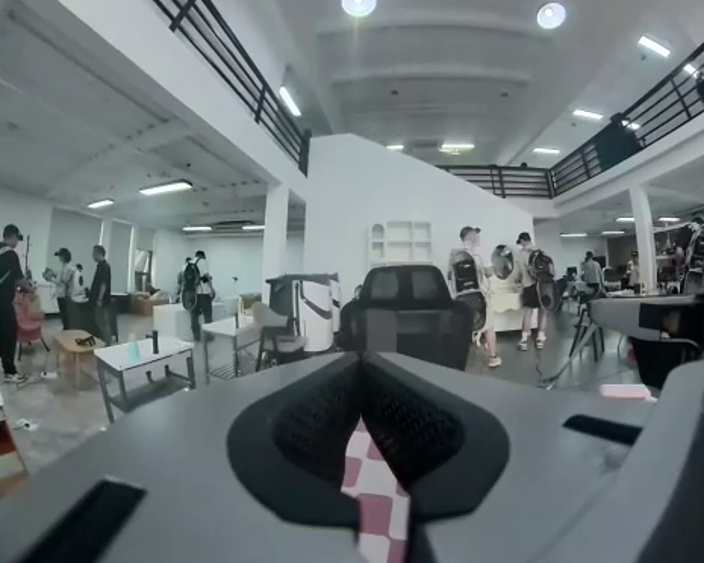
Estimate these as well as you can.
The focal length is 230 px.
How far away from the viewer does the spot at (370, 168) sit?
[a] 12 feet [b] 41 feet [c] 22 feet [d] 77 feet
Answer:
[a]
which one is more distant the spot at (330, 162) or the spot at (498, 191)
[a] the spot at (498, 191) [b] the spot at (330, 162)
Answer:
[a]
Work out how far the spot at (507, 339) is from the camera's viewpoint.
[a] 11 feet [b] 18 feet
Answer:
[a]
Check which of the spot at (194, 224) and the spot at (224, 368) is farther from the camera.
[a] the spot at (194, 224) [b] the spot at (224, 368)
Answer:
[a]
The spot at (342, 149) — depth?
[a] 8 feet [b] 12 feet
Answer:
[b]
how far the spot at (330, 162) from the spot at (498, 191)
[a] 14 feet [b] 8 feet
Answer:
[a]
